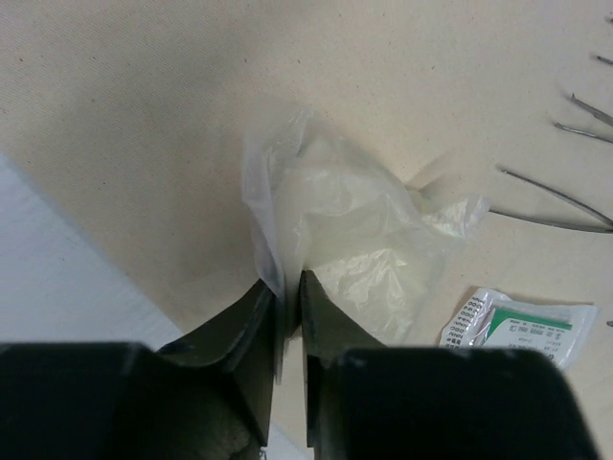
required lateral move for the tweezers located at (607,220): right
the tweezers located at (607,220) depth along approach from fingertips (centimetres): 7.2
